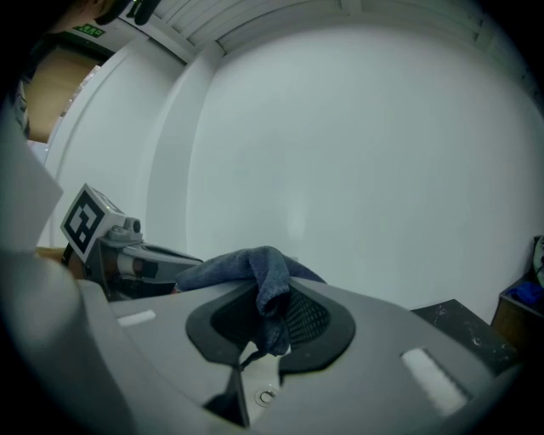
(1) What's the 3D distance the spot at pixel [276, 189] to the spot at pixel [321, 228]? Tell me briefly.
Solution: approx 6.9 inches
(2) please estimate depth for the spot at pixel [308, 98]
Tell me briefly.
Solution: Its depth is about 14.3 inches.
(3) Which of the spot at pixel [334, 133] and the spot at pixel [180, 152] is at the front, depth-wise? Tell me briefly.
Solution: It looks like the spot at pixel [334, 133] is nearer.
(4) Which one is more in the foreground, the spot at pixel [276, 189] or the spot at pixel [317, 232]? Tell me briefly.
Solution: The spot at pixel [317, 232] is the nearer one.
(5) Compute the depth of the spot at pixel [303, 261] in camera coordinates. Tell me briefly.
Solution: About 13.5 inches.
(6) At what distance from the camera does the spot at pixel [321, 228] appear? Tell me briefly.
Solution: 12.9 inches, roughly.
